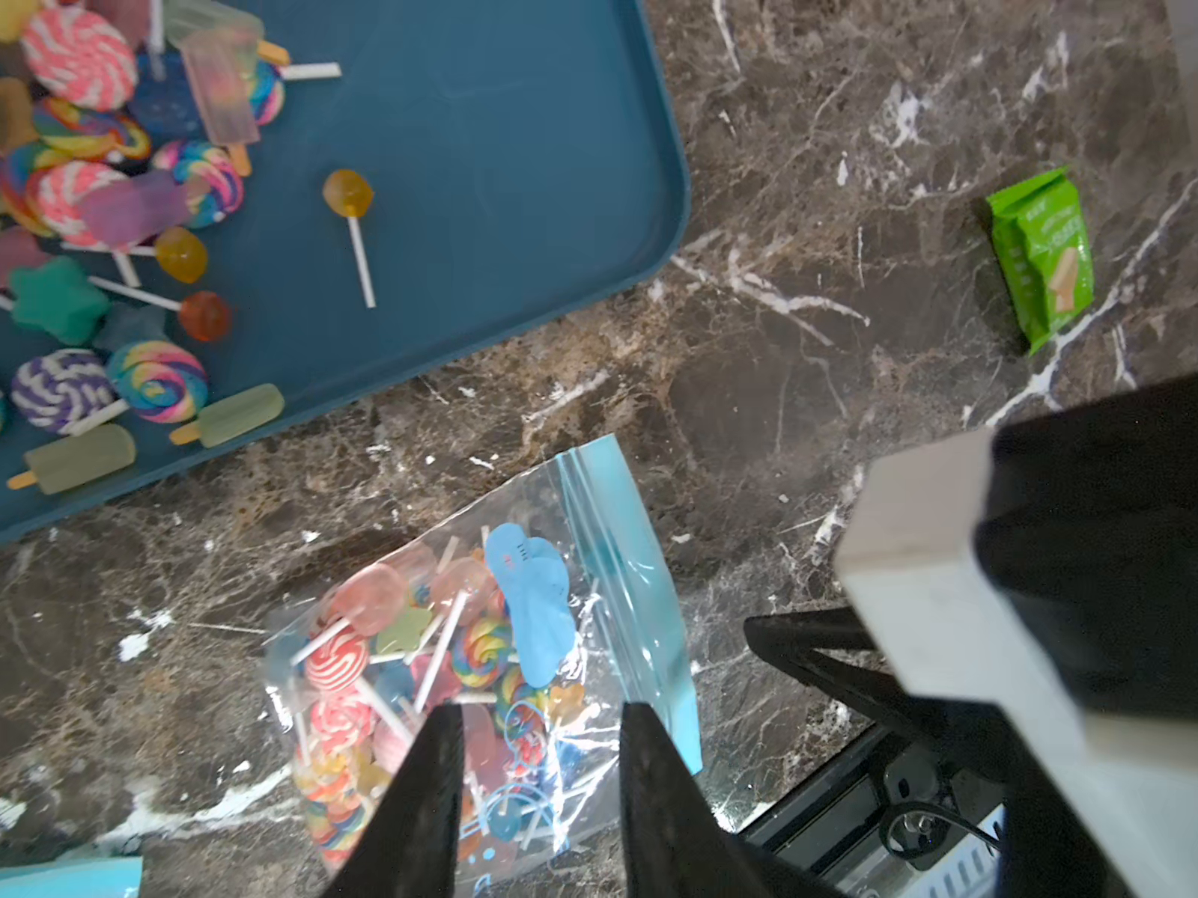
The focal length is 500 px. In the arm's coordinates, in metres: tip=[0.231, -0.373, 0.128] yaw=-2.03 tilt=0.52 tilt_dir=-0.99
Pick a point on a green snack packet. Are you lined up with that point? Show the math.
Green snack packet: pixel (1038, 229)
Spot straight below the gripper: (470, 589)
Offset right in the image ≈ 0.286 m
Offset up in the image ≈ 0.147 m
Image right, in the arm's axes = (cos(yaw), sin(yaw)) = (cos(-2.03), sin(-2.03)) = (-0.443, -0.896)
Image up, in the arm's axes = (-sin(yaw), cos(yaw)) = (0.896, -0.443)
Move = offset right × image right + offset up × image up = 0.286 × (-0.443, -0.896) + 0.147 × (0.896, -0.443) = (0.005, -0.321) m
New position = tip + move = (0.231, -0.373) + (0.005, -0.321) = (0.236, -0.694) m
Length of the move = √(0.005² + (-0.321)²) = 0.321 m
Lined up (within 0.02 m)? 0.321 ≥ 0.02, so no
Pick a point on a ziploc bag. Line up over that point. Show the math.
Ziploc bag: pixel (539, 581)
Spot straight below the gripper: (470, 589)
Offset right in the image ≈ 0.024 m
Offset up in the image ≈ 0.003 m
Image right, in the arm's axes = (cos(yaw), sin(yaw)) = (cos(-2.03), sin(-2.03)) = (-0.443, -0.896)
Image up, in the arm's axes = (-sin(yaw), cos(yaw)) = (0.896, -0.443)
Move = offset right × image right + offset up × image up = 0.024 × (-0.443, -0.896) + 0.003 × (0.896, -0.443) = (-0.008, -0.023) m
New position = tip + move = (0.231, -0.373) + (-0.008, -0.023) = (0.223, -0.396) m
Length of the move = √((-0.008)² + (-0.023)²) = 0.024 m
Lined up before moving (within 0.02 m)? 0.024 ≥ 0.02, so no
